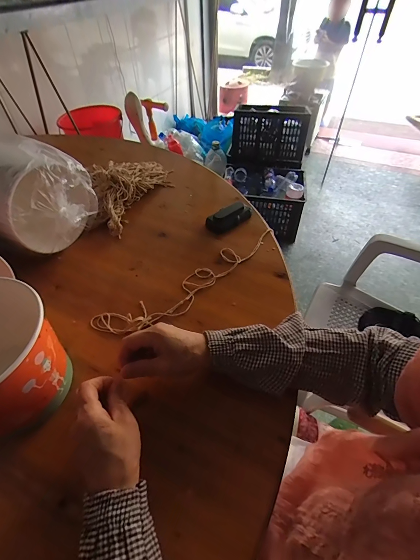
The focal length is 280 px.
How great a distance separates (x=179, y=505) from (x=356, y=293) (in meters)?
0.812

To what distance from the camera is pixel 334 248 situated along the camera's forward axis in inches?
66.12

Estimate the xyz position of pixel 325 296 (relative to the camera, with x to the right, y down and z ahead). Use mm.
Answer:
(373, 52, 921)

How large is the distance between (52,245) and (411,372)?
0.583 meters

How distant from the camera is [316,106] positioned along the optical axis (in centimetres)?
217.6

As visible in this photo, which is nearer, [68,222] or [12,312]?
[12,312]

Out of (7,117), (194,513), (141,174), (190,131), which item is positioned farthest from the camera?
(190,131)

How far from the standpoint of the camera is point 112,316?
1.523ft

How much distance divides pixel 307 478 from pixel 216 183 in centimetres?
63.0

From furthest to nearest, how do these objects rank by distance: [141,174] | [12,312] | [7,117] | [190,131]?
[190,131] > [7,117] > [141,174] > [12,312]

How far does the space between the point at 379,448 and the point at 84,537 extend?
328mm

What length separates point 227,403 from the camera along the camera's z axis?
0.368 m

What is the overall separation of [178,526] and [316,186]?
7.238 feet

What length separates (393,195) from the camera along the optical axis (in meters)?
2.019

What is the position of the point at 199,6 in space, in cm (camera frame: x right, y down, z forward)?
(-6.8, -185.5, 192.2)

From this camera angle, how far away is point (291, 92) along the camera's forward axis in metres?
2.205

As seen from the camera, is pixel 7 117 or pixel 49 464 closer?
pixel 49 464

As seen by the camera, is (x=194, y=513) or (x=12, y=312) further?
(x=12, y=312)

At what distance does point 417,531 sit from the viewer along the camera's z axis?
0.219 m

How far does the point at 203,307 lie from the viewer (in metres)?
0.475

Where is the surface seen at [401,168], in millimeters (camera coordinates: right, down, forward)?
(1551, -901, 2299)

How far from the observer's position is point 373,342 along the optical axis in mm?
354

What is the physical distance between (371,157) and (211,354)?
271.5 cm
